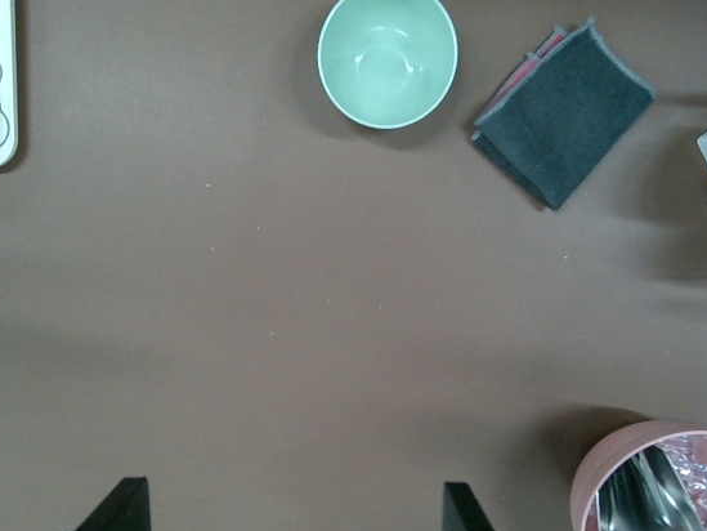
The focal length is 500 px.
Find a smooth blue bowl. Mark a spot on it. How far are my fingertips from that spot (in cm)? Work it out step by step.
Where the fingertips would meet: at (300, 493), depth ≈ 16.4 cm
Smooth blue bowl: at (388, 52), depth ≈ 46.4 cm
Ahead = object depth − fingertip depth = 46.4 − 16.4 = 30.0 cm
Right of the fingertips ≈ 6.3 cm
Down from the fingertips ≈ -30.2 cm
Distance = √(ahead² + right² + down²) = √(30.0² + 6.3² + (-30.2)²) = 43.0 cm
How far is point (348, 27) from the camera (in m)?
0.450
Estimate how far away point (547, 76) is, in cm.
46.0
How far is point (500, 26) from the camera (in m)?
0.467
